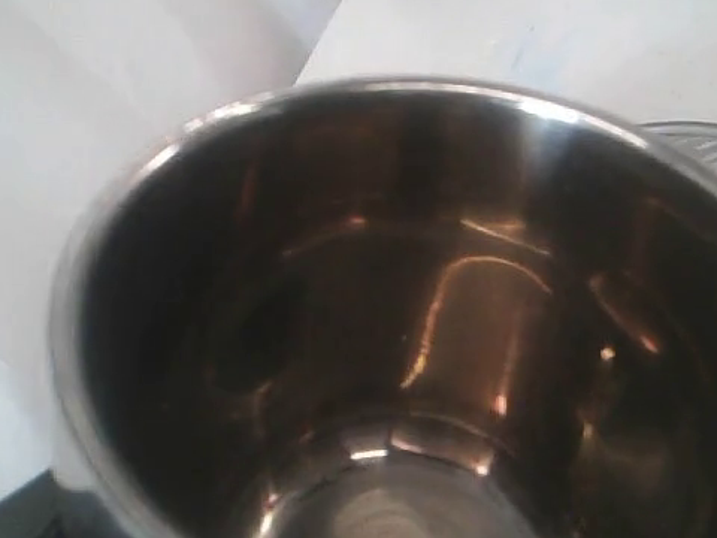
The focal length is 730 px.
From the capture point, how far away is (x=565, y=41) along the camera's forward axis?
52.5cm

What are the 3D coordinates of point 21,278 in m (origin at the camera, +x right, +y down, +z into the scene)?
(-0.224, 0.006, 0.511)

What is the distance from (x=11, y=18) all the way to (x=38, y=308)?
0.645 ft

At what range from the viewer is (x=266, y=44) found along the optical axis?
706 millimetres

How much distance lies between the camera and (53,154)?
1.740 feet

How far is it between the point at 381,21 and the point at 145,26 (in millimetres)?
257

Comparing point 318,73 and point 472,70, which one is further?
point 318,73

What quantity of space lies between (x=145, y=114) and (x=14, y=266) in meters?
0.159

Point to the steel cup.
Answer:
[420, 411]

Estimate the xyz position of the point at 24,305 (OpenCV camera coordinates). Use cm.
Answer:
(-22.3, 2.4, 51.3)

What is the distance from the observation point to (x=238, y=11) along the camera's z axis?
0.677 meters

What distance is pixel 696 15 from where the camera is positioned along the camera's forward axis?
0.453 meters

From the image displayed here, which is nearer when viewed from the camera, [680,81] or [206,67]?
[680,81]

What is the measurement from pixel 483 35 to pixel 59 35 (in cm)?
32.6

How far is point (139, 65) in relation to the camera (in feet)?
1.939

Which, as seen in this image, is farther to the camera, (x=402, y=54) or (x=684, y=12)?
(x=402, y=54)

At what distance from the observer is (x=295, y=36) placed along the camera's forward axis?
740mm

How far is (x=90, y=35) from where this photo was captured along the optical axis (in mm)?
558
